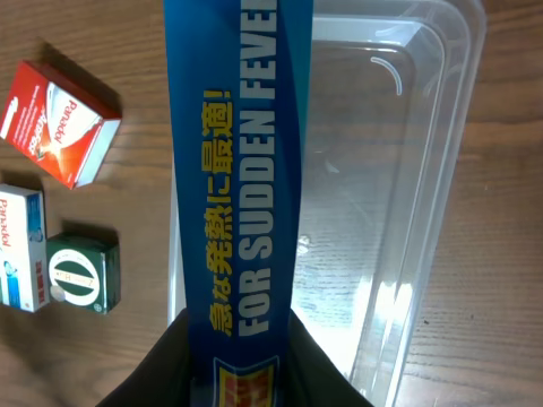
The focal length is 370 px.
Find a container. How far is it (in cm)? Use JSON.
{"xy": [396, 49], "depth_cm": 23.9}
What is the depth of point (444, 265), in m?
0.264
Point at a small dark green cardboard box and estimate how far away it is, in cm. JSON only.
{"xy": [83, 258], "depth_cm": 32.5}
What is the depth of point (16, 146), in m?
0.310
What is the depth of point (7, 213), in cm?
33.6
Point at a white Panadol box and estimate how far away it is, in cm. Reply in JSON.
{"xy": [15, 204], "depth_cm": 33.2}
